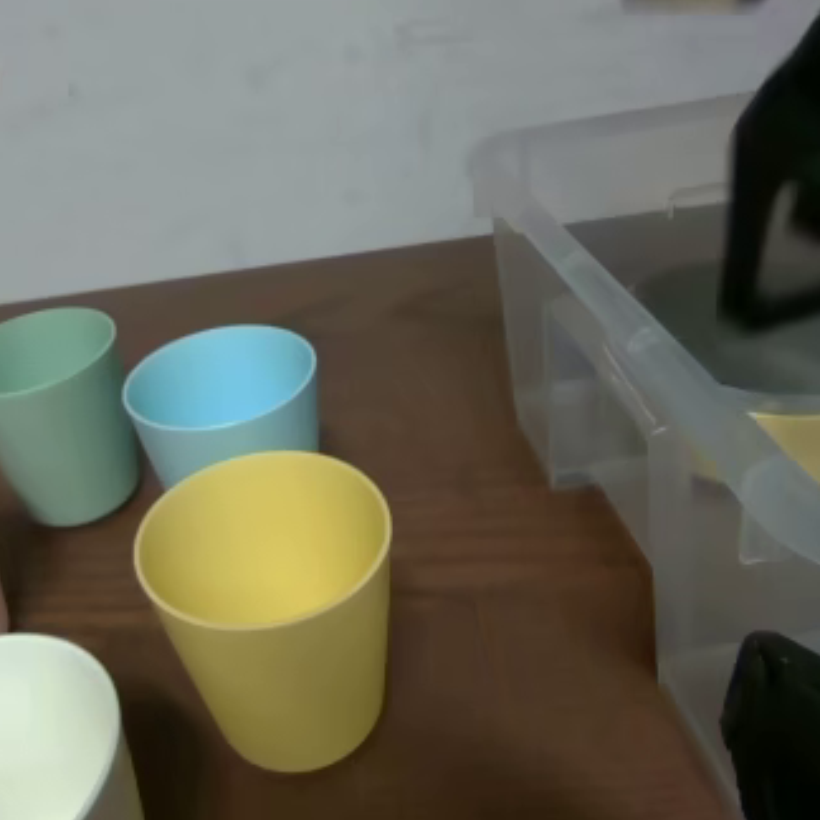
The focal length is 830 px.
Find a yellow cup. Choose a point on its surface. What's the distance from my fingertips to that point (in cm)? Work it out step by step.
Where the fingertips would meet: at (309, 682), depth ~ 9.5 cm
Yellow cup: at (264, 540), depth ~ 28.5 cm
Forward = object depth - fingertip depth = 28.5 - 9.5 = 19.0 cm
Right of the fingertips ~ -1.7 cm
Down from the fingertips ~ 1.8 cm
Total distance = sqrt(forward**2 + right**2 + down**2) = sqrt(19.0**2 + (-1.7)**2 + 1.8**2) = 19.2 cm
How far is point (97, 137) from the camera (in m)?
0.551
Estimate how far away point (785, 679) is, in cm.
7.5
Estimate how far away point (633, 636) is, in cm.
29.3
